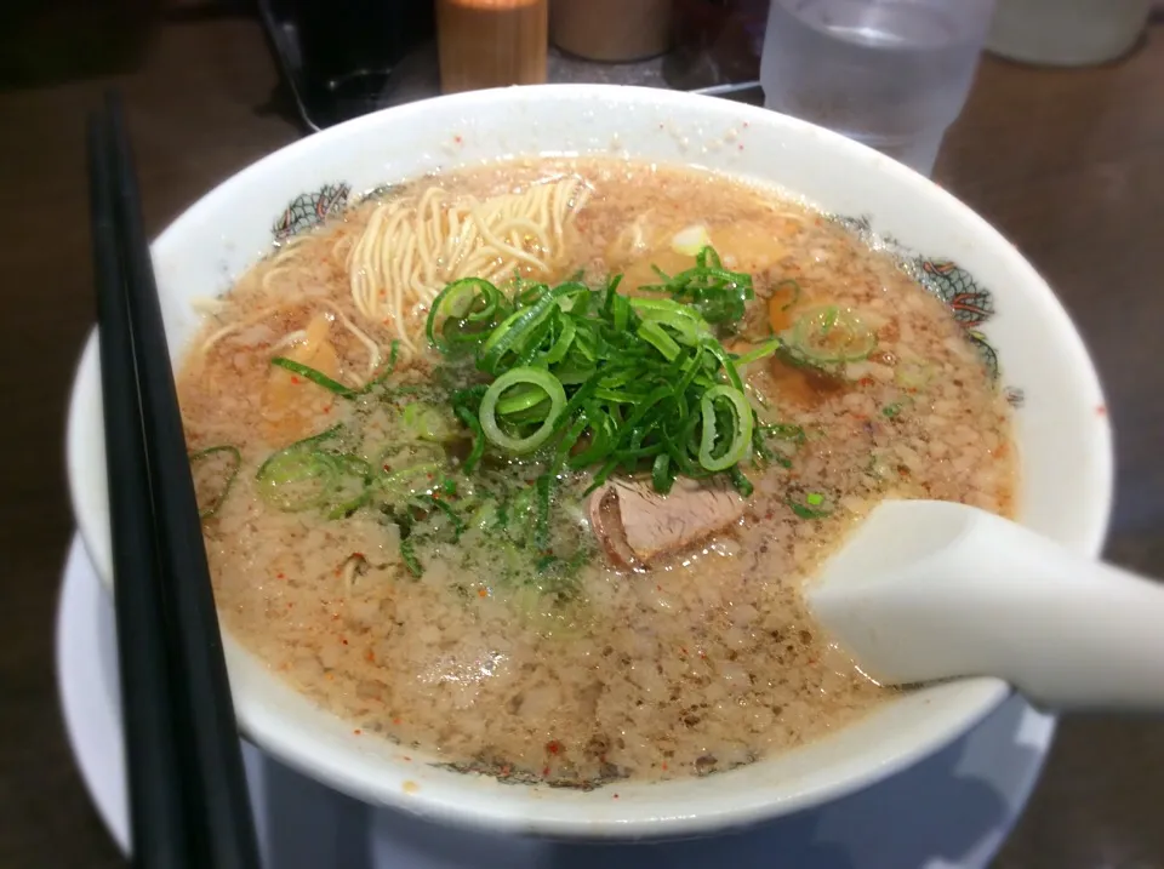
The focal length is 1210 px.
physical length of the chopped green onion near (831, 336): 2.0 cm
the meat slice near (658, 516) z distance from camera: 24.6 cm
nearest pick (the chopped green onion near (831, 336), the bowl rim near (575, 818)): the bowl rim
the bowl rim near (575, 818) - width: 17.3 cm
